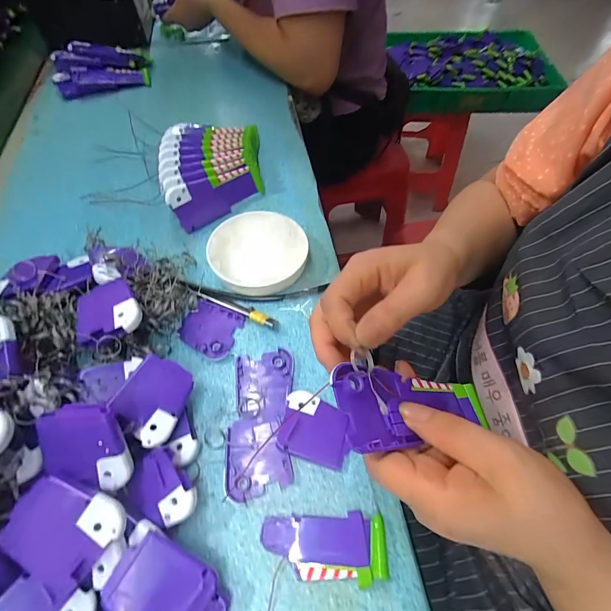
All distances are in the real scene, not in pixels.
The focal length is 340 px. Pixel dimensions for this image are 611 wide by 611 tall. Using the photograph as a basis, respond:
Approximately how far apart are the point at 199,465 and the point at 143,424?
5.9 cm

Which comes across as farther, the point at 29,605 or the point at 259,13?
the point at 259,13

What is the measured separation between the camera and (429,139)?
155.0 centimetres

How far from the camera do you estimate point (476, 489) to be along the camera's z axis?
0.171 m

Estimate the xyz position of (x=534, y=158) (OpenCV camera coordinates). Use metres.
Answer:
(0.208, -0.133, 0.307)

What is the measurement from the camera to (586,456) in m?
0.213

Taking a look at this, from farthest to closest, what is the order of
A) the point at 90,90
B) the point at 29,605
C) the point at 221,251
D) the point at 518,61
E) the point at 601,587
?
1. the point at 518,61
2. the point at 90,90
3. the point at 221,251
4. the point at 29,605
5. the point at 601,587

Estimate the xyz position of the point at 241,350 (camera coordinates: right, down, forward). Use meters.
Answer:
(-0.062, 0.044, 0.331)

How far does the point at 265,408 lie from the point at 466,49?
135.6 centimetres

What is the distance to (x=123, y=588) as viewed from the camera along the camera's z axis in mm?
210

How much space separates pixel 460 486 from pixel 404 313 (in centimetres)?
10.0

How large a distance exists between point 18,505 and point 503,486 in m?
0.285

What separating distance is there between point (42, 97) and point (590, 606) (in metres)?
0.845

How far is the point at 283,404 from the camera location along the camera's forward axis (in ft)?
1.000

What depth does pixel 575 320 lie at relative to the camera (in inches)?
8.56

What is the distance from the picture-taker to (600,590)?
16.7cm

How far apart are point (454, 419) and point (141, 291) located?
0.294m

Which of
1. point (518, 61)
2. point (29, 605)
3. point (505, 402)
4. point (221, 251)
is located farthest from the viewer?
point (518, 61)

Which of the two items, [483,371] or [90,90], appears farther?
[90,90]

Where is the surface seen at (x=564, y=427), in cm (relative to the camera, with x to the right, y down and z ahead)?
(17.1, 8.1, 22.4)

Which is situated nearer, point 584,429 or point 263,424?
point 584,429

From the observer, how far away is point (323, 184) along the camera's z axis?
859mm

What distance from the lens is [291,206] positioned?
0.432 metres
